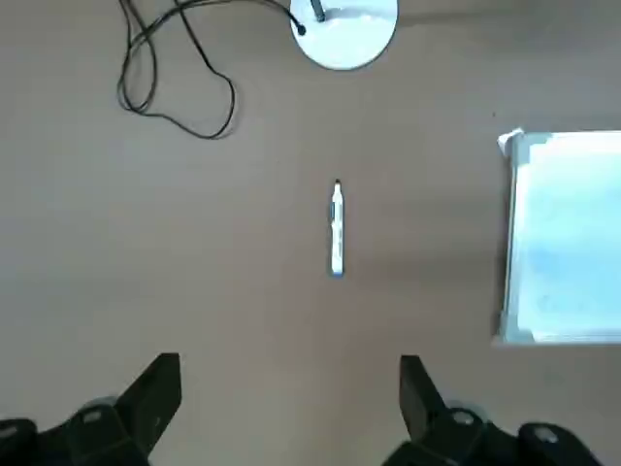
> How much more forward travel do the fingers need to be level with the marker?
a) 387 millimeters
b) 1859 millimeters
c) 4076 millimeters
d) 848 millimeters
a) 387 millimeters
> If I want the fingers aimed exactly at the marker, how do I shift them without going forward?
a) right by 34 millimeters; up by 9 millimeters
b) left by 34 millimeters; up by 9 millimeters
a) right by 34 millimeters; up by 9 millimeters
